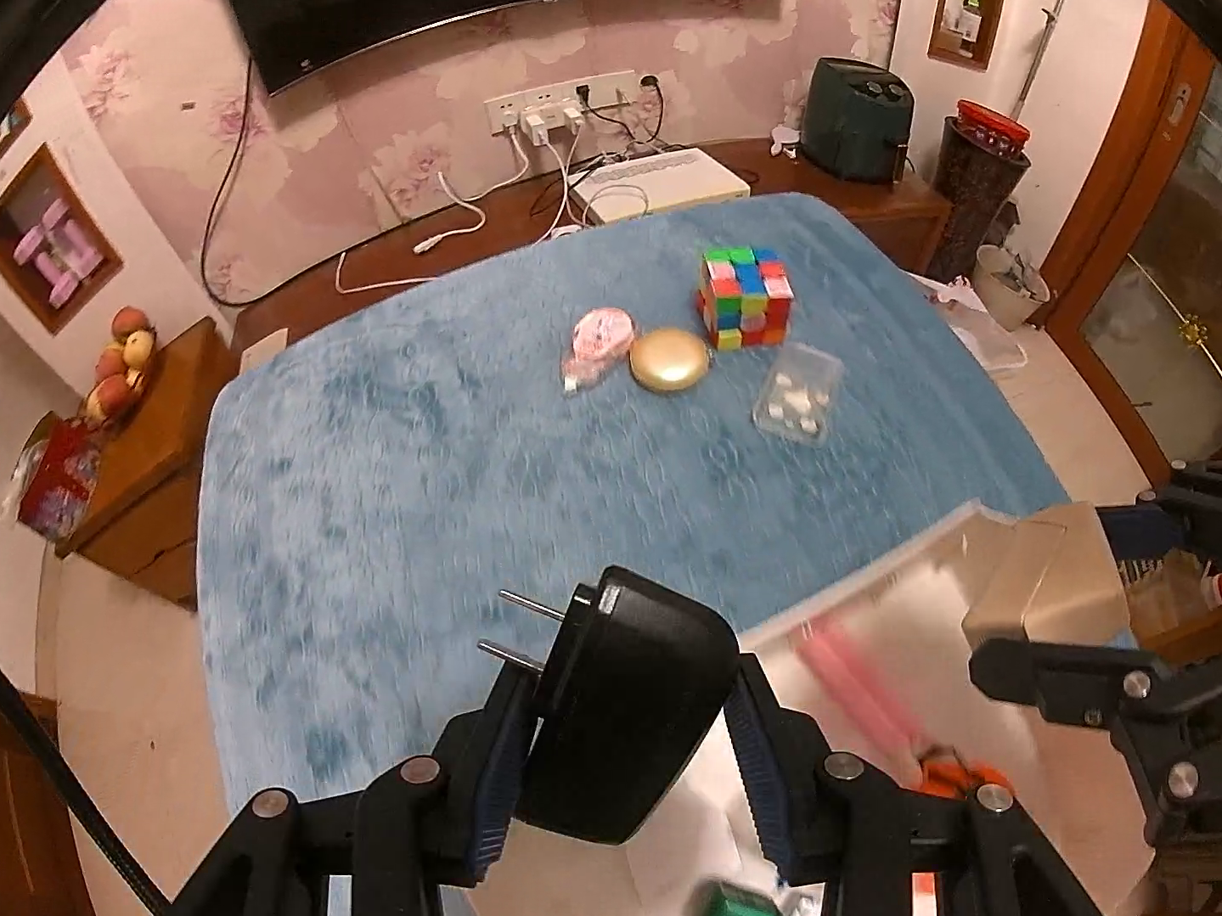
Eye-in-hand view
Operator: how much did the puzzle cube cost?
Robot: can't tell from a photo
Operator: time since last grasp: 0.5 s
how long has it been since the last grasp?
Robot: it's been 0.5 s since the last grasp.
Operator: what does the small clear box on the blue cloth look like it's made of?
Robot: see-through plastic
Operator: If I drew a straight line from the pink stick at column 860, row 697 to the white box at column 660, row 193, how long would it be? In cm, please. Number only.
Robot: 95.7
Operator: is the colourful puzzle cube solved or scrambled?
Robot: it's scrambled, with mixed colours on its sides.
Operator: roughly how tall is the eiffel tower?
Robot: about 330 metres
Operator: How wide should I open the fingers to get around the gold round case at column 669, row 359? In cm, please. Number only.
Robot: 5.5
